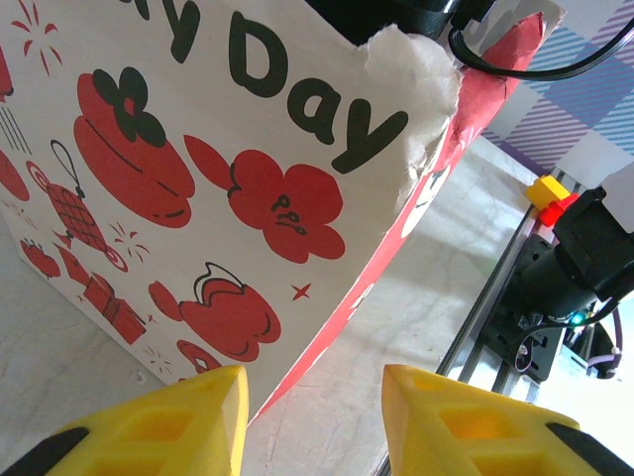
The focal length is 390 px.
Please report the distance between the lens and point (538, 415). Give it in cm. Leave out the unit.
6.6
Depth estimate for point (404, 125), please. Give it in cm. Leave out the unit.
7.8
Compute the depth of point (75, 435) in camera coordinates. Give it in cm. Leave out the unit.
6.1
How distant is point (85, 49) from point (404, 125), in cm? Leave out the unit.
9.5
Which is further off, point (85, 49) or point (531, 334)?
point (531, 334)
Point (628, 121) closer than point (196, 197)?
Nope
In the actual world, point (196, 197) is how far from point (538, 415), in cm? Leave out the unit.
10.5
